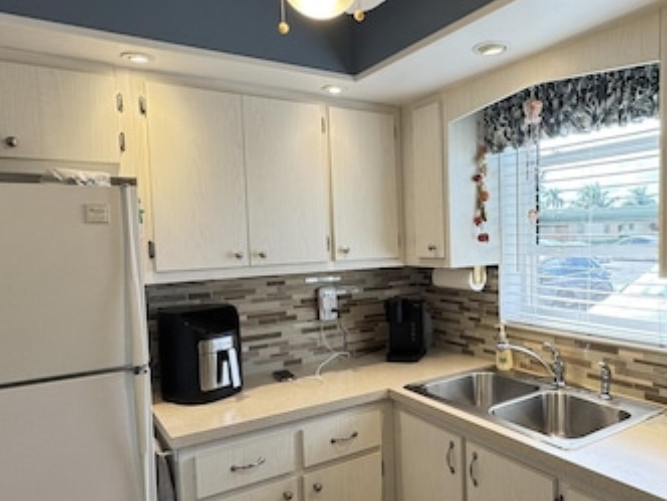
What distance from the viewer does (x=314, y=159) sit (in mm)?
2444

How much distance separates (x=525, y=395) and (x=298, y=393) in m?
0.93

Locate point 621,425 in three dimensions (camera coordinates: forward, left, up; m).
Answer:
(1.53, -0.92, -0.56)

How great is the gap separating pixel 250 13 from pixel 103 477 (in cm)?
170

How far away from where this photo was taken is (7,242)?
1.46m

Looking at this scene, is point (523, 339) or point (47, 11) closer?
point (47, 11)

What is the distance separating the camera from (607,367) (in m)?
1.82

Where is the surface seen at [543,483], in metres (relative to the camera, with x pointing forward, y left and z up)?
(1.44, -0.63, -0.69)

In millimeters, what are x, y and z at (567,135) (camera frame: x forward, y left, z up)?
(2023, -959, 462)

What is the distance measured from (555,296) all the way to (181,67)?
177 centimetres

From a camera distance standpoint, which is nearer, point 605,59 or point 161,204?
point 605,59

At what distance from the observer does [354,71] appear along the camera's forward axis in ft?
7.57

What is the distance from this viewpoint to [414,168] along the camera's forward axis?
8.46 feet

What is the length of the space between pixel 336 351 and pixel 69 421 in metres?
1.41

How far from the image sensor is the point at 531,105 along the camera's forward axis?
208 centimetres

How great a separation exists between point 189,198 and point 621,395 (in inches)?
72.2

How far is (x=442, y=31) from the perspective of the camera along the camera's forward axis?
1769 millimetres

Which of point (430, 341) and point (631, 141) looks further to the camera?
point (430, 341)

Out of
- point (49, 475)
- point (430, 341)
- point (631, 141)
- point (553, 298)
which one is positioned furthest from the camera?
point (430, 341)

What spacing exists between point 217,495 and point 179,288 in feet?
2.98

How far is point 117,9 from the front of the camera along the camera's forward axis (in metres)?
1.94

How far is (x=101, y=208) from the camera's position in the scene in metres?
1.55

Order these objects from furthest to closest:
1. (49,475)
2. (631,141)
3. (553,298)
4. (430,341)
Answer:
(430,341) → (553,298) → (631,141) → (49,475)
